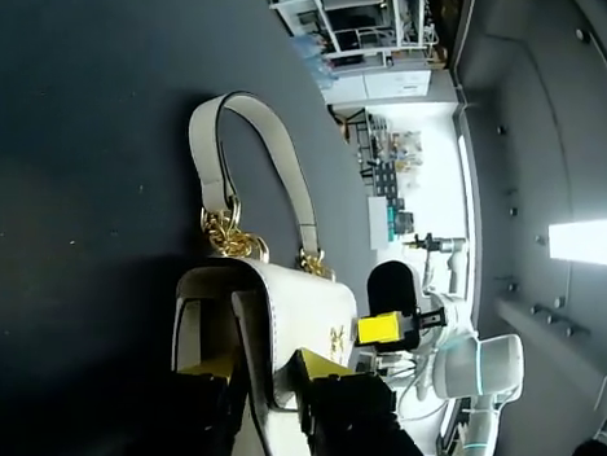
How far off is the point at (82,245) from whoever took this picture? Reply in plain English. 0.066 m, roughly.
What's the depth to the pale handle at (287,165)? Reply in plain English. I'd estimate 0.229 m.
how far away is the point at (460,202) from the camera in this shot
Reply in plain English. The depth is 5.338 m.
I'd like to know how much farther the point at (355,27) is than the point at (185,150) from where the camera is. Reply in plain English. 2.994 m, approximately.
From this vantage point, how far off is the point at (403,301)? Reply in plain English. Looks like 0.329 m.
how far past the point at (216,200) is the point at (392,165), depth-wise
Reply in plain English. 5.302 m more distance.
